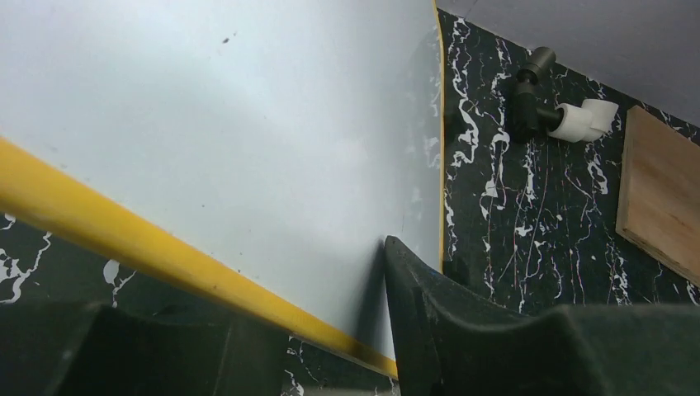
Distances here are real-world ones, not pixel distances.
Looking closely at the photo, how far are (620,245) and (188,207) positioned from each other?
0.434m

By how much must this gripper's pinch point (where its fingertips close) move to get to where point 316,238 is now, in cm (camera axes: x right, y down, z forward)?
(-0.6, -0.6, -3.7)

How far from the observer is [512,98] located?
1.356 ft

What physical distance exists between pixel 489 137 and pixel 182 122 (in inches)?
14.23

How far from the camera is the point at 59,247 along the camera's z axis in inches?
8.66

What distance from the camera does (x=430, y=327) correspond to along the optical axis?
0.067 m

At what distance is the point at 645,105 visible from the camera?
506 mm

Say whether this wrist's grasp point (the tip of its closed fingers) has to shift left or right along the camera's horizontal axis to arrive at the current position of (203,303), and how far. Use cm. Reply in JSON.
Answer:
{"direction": "left", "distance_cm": 2.9}

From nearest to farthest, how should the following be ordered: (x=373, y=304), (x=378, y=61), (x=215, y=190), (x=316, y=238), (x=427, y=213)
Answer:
(x=215, y=190) < (x=316, y=238) < (x=373, y=304) < (x=378, y=61) < (x=427, y=213)

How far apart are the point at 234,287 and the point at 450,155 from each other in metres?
0.306

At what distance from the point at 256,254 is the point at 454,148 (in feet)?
1.007

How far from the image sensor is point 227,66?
9.0 centimetres

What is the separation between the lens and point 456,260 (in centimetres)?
30.0

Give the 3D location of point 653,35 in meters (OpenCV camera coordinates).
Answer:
(0.383, -0.205, 0.436)

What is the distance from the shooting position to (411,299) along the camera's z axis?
0.086m

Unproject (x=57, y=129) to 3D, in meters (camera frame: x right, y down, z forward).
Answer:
(-0.046, -0.012, 0.056)

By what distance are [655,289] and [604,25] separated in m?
0.317

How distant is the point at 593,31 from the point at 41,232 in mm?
601

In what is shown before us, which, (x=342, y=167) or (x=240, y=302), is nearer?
(x=240, y=302)

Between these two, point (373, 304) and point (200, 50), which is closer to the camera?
point (200, 50)

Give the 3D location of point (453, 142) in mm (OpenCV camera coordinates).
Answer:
(111, -60, 361)

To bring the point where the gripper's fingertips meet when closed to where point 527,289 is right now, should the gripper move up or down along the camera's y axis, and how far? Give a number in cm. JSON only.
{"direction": "down", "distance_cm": 5.9}

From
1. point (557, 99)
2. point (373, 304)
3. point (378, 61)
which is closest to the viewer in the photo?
point (373, 304)

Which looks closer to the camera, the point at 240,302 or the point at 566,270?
the point at 240,302

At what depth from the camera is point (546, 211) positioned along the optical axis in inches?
14.03

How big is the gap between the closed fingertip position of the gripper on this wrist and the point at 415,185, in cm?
6.6

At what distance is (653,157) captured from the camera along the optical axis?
0.430 m
